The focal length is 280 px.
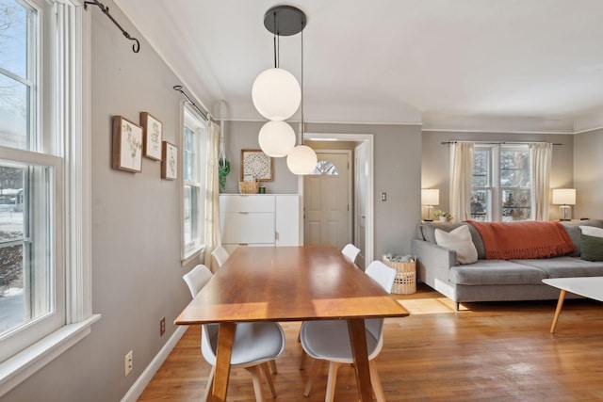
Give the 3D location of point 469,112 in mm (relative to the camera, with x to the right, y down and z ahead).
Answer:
(2456, -1293, 4117)

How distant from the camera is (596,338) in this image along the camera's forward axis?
247 cm

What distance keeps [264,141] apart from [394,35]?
132cm

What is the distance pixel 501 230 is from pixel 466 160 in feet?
3.99

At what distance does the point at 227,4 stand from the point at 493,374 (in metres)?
3.07

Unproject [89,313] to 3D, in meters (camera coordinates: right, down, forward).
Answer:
(-0.96, 0.51, 1.28)

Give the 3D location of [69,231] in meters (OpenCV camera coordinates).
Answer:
(-0.99, 0.13, 1.20)

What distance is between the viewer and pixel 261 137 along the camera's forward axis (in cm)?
198

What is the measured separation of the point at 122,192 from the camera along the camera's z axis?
1594 millimetres

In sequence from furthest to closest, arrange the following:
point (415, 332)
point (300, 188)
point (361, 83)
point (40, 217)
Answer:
point (300, 188)
point (361, 83)
point (415, 332)
point (40, 217)

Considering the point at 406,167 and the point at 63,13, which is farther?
the point at 406,167

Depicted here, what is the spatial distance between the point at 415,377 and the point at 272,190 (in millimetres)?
2654

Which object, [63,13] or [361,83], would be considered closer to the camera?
[63,13]

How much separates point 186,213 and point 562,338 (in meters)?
3.64

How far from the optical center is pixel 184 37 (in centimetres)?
215

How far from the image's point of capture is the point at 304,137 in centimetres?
400

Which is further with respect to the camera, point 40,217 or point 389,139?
point 389,139

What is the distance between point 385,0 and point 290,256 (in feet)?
6.22

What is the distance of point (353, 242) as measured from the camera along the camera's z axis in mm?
5105

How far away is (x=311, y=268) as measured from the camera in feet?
6.13

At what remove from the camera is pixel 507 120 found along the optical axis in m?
4.43

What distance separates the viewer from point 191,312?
3.74ft

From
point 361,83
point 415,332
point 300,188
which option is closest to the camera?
point 415,332
